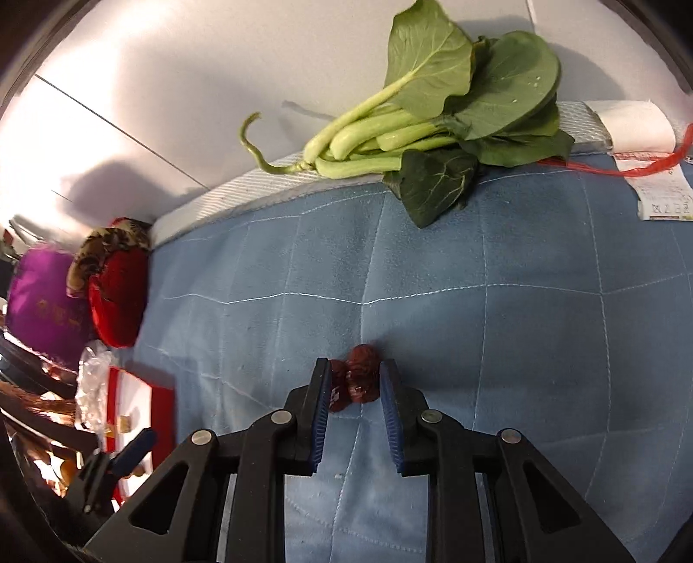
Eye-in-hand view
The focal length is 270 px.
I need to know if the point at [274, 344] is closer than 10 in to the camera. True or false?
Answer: True
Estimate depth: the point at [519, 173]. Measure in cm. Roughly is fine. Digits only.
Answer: 12
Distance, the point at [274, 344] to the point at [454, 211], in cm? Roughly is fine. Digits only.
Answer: 14
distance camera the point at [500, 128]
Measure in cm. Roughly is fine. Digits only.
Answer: 8
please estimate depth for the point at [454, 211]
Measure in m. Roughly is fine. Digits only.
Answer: 0.13
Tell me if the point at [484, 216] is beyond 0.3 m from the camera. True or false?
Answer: False
